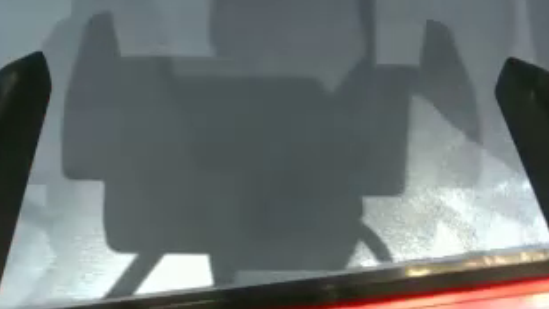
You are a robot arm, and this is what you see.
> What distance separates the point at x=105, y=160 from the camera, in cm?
17 centimeters.
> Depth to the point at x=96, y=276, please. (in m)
The depth is 0.17 meters.
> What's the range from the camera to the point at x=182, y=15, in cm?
Roughly 17 centimeters from the viewpoint.
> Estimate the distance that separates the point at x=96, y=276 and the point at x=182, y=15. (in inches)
Roughly 3 inches in a straight line.
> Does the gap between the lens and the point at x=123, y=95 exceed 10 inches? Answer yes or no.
No.
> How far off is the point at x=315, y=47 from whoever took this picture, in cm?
It's 17 centimeters away.
